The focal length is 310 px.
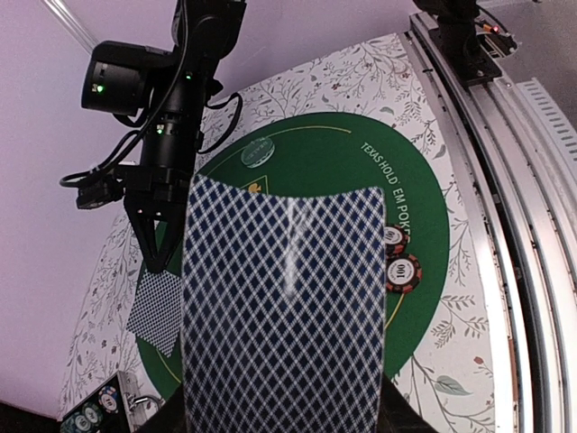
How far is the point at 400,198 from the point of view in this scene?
327 mm

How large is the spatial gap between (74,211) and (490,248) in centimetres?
75.1

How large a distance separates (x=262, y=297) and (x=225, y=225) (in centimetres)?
2.0

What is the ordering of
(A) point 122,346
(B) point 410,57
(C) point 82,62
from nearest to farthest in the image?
(A) point 122,346, (B) point 410,57, (C) point 82,62

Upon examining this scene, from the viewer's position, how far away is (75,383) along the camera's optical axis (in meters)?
0.425

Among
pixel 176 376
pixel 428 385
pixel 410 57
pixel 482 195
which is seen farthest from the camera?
pixel 410 57

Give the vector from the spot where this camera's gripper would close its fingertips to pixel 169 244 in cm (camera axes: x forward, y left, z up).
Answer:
(18.8, 11.3, 2.0)

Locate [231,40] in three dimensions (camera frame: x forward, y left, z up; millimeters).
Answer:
(242, 49, 153)

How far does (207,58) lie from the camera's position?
23.9 cm

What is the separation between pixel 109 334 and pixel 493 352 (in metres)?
0.552

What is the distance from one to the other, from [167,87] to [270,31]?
476mm

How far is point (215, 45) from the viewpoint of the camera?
23.4 cm

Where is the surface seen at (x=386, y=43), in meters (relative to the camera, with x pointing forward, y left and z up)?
(0.531, -0.201, 0.337)

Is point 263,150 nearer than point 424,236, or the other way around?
point 424,236

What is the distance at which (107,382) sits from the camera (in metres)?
0.346

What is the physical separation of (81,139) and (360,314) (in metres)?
0.773

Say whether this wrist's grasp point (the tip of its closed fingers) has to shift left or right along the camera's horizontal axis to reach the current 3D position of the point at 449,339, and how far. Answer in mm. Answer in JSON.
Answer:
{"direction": "right", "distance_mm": 142}

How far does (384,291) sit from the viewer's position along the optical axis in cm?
7.1

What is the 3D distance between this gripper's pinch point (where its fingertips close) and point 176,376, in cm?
32.2

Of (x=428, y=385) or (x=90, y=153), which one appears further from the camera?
(x=90, y=153)

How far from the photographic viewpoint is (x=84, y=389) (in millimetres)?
406

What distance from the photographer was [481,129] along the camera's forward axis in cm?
32.1

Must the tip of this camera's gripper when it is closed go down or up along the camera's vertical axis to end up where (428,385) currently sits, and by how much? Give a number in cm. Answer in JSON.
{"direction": "down", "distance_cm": 9.5}

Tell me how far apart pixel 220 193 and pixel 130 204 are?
9.14 inches

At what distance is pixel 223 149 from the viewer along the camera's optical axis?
57.9 centimetres

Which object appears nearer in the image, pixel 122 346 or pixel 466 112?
pixel 466 112

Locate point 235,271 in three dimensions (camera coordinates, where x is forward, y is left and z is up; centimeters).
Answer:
(7.3, 1.2, -1.4)
